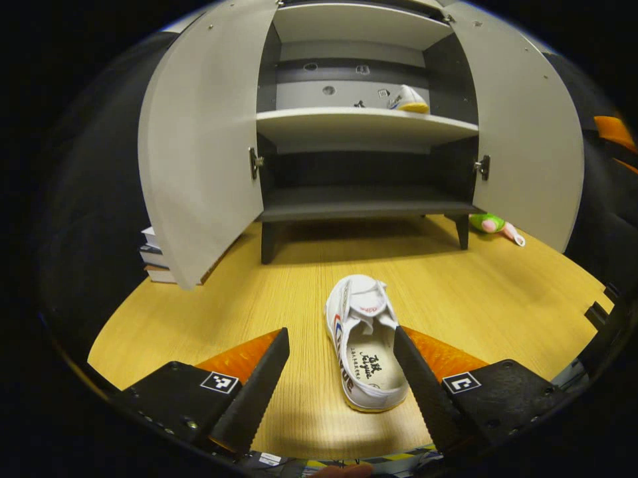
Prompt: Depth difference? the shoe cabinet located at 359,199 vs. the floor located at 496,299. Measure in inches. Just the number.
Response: 6

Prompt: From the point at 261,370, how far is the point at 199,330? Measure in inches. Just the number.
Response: 10

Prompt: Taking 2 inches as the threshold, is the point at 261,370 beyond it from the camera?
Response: yep

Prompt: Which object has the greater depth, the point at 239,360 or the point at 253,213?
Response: point at 253,213

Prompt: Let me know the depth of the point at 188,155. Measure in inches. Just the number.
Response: 6

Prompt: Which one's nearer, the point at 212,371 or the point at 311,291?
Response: point at 212,371

